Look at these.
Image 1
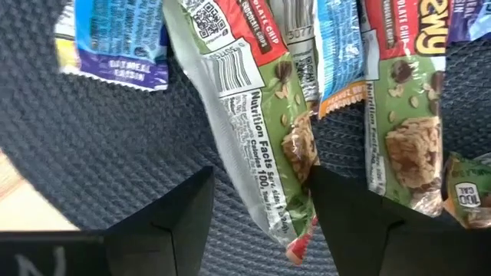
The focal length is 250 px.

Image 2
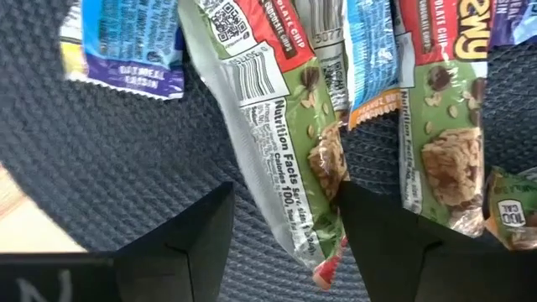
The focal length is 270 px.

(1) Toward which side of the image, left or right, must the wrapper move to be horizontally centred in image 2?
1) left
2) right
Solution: 2
